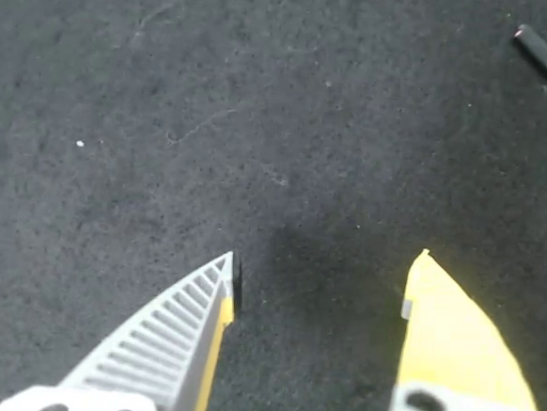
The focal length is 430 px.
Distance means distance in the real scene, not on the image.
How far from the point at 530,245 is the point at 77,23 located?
0.541 ft

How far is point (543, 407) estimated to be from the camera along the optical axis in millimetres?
153

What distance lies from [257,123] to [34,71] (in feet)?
0.240

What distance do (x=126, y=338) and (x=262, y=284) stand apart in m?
0.061

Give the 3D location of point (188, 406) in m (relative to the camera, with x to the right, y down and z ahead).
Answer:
(-0.016, 0.039, 0.083)

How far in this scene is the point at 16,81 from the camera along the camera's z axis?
0.442 ft

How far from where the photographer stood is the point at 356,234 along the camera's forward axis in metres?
0.144

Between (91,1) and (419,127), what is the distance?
4.41 inches

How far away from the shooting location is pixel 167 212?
14.1cm

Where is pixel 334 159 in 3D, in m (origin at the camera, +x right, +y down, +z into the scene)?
(0.020, -0.015, 0.141)

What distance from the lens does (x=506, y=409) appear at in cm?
7.2

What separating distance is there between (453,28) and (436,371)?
10.7 cm

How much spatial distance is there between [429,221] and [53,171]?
0.126 meters

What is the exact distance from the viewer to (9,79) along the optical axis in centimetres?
13.5

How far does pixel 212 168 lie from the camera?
140mm

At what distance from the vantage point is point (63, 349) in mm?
145

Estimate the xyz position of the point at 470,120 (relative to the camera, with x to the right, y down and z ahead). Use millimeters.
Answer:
(64, -28, 141)

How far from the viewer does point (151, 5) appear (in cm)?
13.4
